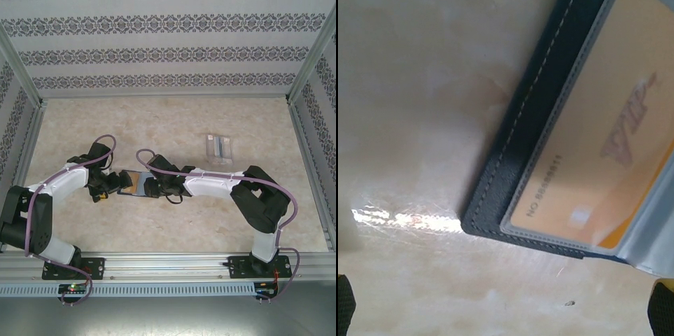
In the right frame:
Lateral offset, tool tip to the card holder @ column 517, row 131?
Answer: 0.6 centimetres right
What forward distance along the tool axis separates the fingertips from the card holder @ column 517, row 131?
A. 5.4 centimetres
B. 2.3 centimetres
C. 3.5 centimetres
Answer: C. 3.5 centimetres
What is the vertical displacement of the card holder @ column 517, row 131 from the gripper axis in the tool frame?
A. 3.9 centimetres up
B. 3.9 centimetres down
Answer: A. 3.9 centimetres up
